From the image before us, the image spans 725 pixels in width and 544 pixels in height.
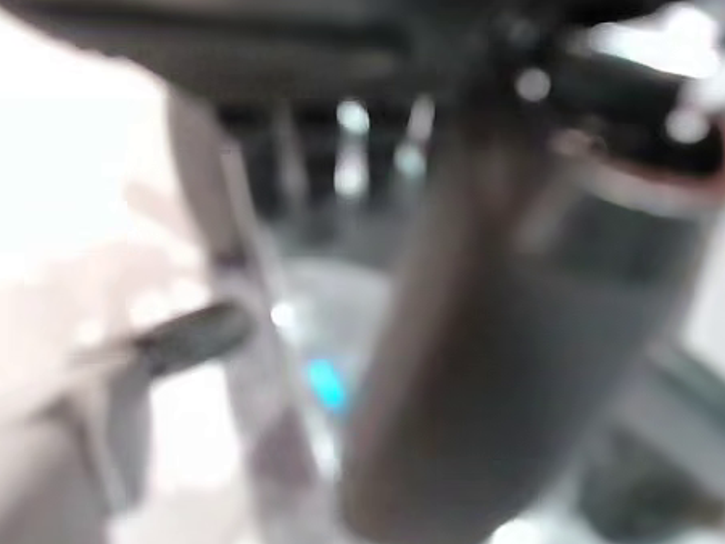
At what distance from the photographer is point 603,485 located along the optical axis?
190 mm

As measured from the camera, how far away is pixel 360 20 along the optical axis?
5.1 cm

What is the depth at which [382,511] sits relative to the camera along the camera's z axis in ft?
0.297

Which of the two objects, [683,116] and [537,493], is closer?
[683,116]

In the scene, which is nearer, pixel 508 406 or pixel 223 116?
pixel 508 406

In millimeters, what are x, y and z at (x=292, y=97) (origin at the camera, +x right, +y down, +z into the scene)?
(-11, -27, 74)

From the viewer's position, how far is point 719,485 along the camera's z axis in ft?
0.471

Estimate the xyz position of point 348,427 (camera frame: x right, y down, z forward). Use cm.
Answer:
(-0.3, 3.0, 9.6)

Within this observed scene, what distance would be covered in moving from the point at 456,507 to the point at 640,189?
6.0cm

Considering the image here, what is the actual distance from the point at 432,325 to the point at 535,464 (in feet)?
0.086

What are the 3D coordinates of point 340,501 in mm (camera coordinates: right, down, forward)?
(-4, 46, 101)

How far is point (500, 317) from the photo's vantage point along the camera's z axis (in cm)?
5.8

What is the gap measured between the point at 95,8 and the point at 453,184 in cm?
4.5

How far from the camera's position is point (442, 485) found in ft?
0.261

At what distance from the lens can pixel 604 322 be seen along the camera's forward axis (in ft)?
0.180

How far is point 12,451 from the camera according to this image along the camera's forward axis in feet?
0.569

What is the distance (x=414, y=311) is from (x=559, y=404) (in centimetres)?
2.2

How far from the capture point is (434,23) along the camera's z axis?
5.1 centimetres

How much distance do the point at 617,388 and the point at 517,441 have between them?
0.015 meters

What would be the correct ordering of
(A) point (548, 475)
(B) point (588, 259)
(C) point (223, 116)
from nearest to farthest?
1. (B) point (588, 259)
2. (A) point (548, 475)
3. (C) point (223, 116)

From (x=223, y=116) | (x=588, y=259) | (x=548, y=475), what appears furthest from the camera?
(x=223, y=116)

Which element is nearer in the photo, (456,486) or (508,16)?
(508,16)

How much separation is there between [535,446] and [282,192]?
0.327ft
